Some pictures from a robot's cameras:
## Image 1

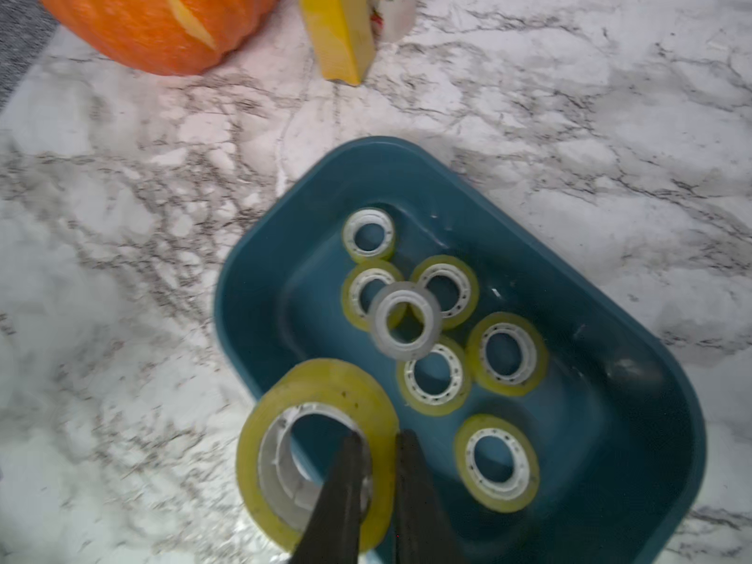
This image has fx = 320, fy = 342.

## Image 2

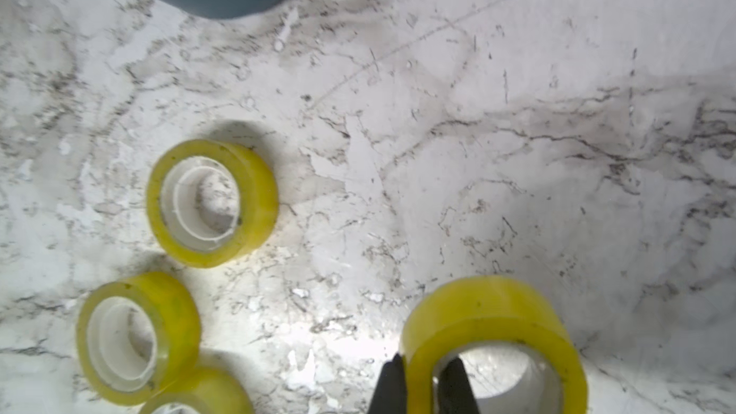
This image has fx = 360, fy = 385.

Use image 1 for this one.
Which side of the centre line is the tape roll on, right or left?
right
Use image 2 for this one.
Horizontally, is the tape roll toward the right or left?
left
